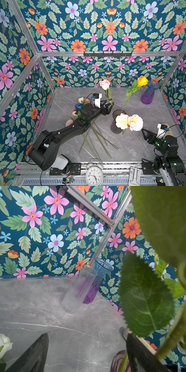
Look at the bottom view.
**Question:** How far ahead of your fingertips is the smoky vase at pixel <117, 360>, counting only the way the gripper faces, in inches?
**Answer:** About 1.0 in.

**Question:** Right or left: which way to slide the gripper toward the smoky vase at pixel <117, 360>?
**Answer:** right

